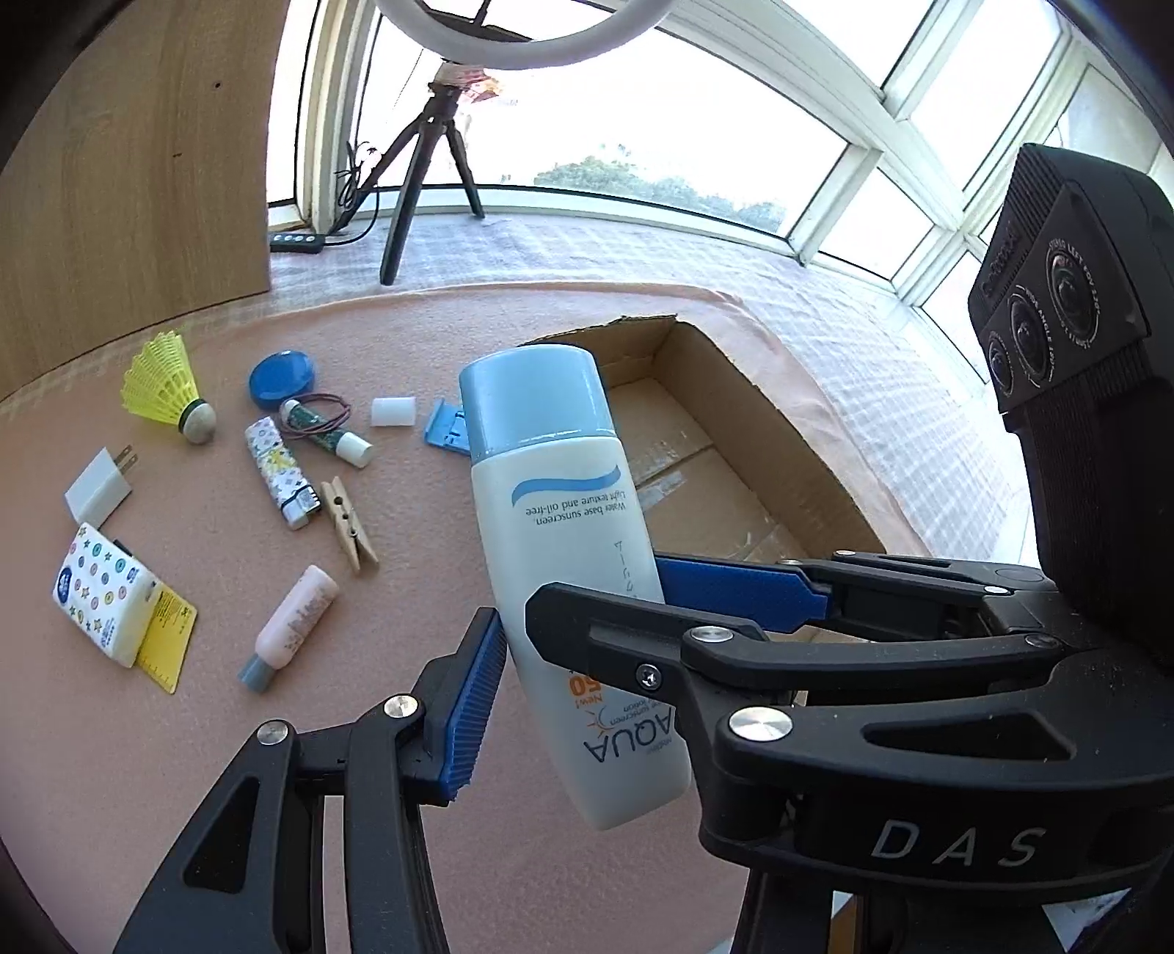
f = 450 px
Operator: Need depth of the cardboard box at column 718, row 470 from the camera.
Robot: Approximately 340 mm.
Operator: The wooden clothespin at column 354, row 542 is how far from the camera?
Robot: Estimated at 217 mm.
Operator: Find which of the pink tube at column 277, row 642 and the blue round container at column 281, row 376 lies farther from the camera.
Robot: Farther: the blue round container
